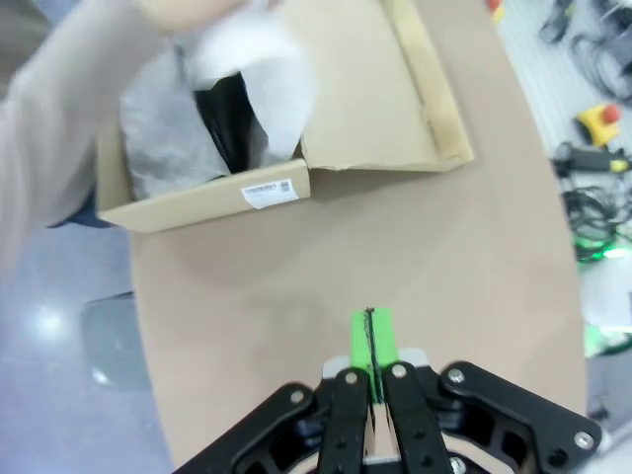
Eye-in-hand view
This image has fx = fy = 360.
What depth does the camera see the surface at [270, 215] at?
43.1 cm

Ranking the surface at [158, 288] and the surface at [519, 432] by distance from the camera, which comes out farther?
the surface at [158, 288]

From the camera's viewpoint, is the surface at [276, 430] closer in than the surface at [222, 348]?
yes

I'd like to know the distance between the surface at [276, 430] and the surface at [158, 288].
37.6 cm

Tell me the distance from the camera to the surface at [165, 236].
42.7 cm

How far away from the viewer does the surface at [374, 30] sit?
45.0 cm

